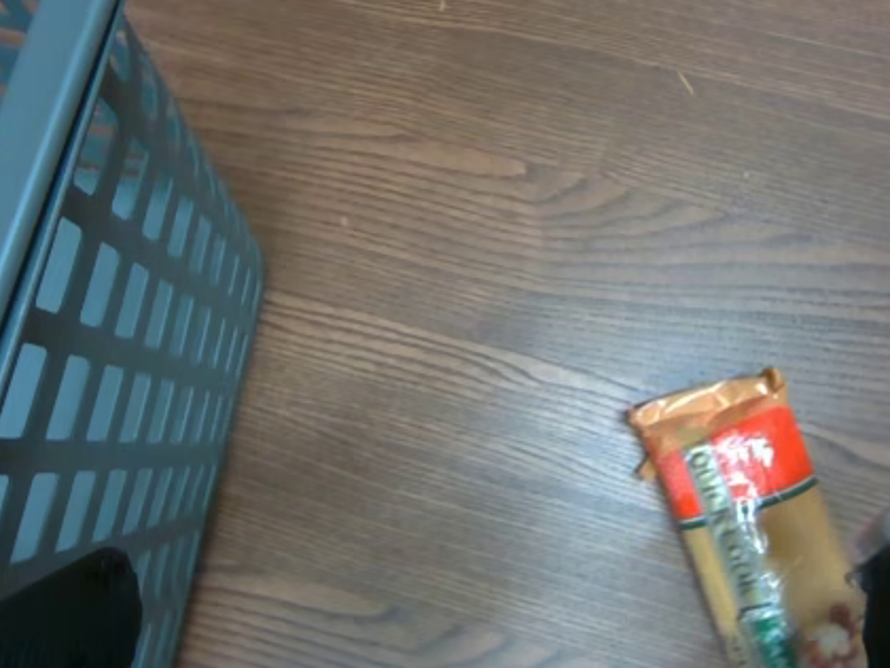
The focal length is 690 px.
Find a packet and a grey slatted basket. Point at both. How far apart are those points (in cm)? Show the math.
Packet: at (717, 429), depth: about 38.3 cm
Grey slatted basket: at (39, 261), depth: about 16.6 cm
Difference across the image: about 24.5 cm
Depth difference = 38.3 - 16.6 = 21.7 cm
Straight-line distance = sqrt(difference across the image^2 + depth difference^2) = sqrt(24.5^2 + 21.7^2) = 32.7 cm
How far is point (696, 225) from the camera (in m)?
0.439
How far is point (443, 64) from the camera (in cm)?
45.9
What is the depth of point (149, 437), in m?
0.280
